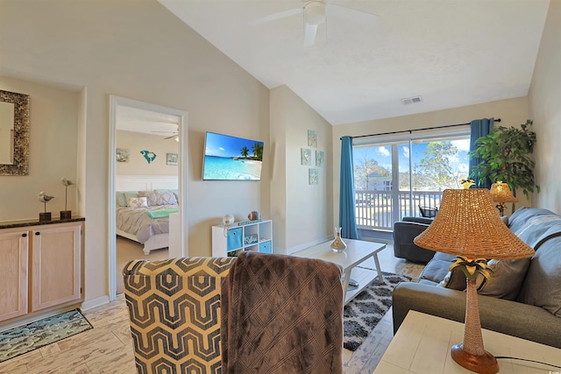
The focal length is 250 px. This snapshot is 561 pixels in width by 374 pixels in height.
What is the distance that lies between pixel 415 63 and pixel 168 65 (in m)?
3.18

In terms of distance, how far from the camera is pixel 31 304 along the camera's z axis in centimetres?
216

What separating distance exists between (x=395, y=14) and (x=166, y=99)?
9.01 feet

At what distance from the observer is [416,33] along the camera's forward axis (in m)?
2.83

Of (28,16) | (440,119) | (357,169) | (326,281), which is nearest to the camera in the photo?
(326,281)

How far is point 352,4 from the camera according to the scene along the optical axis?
2594 millimetres

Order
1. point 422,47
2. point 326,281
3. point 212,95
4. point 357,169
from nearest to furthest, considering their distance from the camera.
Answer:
point 326,281
point 422,47
point 212,95
point 357,169

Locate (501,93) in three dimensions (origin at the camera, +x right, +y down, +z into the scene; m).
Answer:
(3.27, -1.38, 3.67)

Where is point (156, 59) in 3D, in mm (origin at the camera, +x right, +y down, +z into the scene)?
(-1482, -1519, 2973)

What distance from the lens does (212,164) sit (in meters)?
3.46

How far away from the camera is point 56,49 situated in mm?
2316

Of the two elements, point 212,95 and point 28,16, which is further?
point 212,95

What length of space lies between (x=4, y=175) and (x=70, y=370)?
71.5 inches

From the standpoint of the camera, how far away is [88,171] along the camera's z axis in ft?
8.05

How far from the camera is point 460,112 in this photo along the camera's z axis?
4.14 meters

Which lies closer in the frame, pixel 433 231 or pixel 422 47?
pixel 433 231

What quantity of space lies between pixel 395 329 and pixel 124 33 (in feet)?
12.1

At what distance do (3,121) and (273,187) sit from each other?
3214mm

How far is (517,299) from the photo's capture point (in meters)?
1.32

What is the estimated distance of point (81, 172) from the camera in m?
2.55

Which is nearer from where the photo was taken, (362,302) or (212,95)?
(362,302)

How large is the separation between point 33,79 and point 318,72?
3.28m

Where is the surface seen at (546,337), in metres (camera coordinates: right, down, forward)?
(1.08, 0.61, 1.01)
